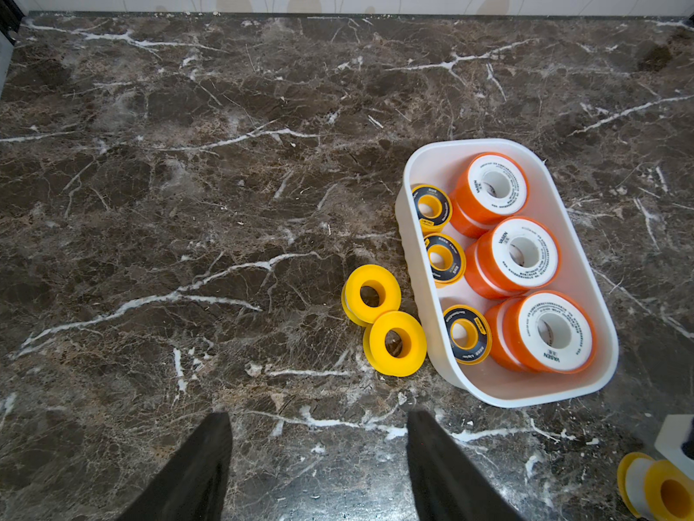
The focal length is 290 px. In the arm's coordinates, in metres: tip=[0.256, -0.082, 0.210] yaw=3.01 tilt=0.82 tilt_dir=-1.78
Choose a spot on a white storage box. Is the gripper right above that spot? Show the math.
White storage box: at (534, 397)
Spot straight below the gripper: (300, 391)
Offset right in the picture ≈ 0.191 m
Offset up in the picture ≈ -0.003 m
Picture right, in the arm's axes = (cos(yaw), sin(yaw)) = (cos(3.01), sin(3.01)) = (-0.991, 0.131)
Picture up, in the arm's axes = (-sin(yaw), cos(yaw)) = (-0.131, -0.991)
Move = offset right × picture right + offset up × picture up = 0.191 × (-0.991, 0.131) + (-0.003) × (-0.131, -0.991) = (-0.189, 0.028) m
Goal = tip + move = (0.256, -0.082) + (-0.189, 0.028) = (0.067, -0.054) m
Length of the move = √((-0.189)² + 0.028²) = 0.191 m
Lined up (within 0.02 m)? 0.191 ≥ 0.02, so no
